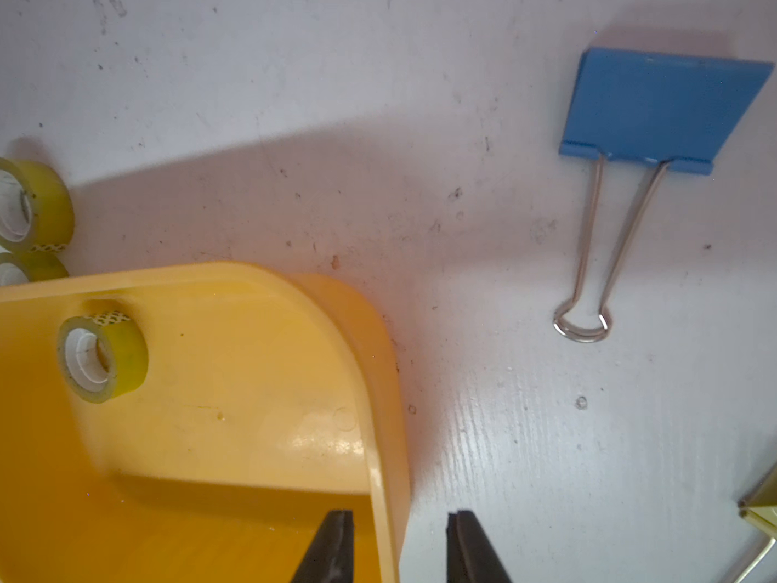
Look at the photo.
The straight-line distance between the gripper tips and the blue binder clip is 145 millimeters.
